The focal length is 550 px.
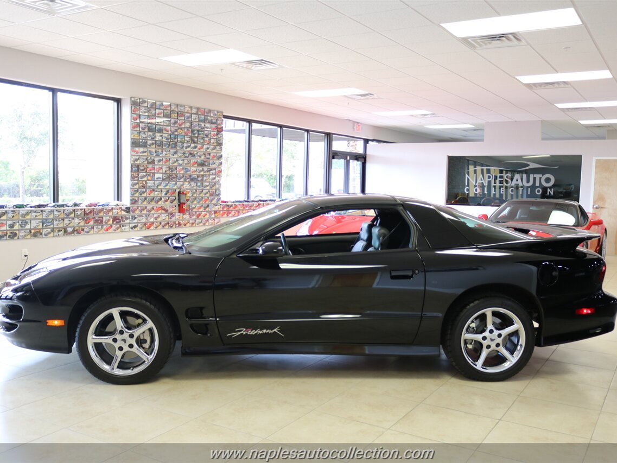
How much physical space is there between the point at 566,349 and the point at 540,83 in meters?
5.16

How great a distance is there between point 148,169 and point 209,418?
21.1 feet

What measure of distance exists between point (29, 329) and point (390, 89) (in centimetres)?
714

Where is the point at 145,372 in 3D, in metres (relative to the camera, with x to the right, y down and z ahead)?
(-0.99, 0.86, 3.37)

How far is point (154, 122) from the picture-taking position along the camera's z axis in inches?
347

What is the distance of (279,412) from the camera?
3.00 meters

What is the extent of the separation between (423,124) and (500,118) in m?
2.27

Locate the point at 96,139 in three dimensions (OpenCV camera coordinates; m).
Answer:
(-3.19, -1.38, 8.31)

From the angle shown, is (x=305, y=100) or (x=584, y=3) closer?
(x=584, y=3)

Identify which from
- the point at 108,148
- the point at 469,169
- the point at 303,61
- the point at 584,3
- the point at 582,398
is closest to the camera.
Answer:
the point at 582,398

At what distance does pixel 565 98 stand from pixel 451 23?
17.2ft

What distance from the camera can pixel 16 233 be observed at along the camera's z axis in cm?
701

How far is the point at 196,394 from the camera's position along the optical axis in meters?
3.24

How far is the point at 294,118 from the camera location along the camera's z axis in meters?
12.4

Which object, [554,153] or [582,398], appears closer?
[582,398]

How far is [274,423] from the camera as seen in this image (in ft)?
9.40

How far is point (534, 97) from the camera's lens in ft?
31.0

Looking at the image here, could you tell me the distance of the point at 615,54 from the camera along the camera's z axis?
243 inches

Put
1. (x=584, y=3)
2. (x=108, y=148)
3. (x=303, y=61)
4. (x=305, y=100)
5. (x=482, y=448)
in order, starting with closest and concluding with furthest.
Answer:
1. (x=482, y=448)
2. (x=584, y=3)
3. (x=303, y=61)
4. (x=108, y=148)
5. (x=305, y=100)

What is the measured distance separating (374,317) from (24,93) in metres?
6.18

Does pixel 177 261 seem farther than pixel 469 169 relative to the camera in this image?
No

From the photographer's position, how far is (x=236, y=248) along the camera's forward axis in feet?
11.2

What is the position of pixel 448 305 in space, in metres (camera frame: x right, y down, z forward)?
(0.89, 0.47, 3.45)
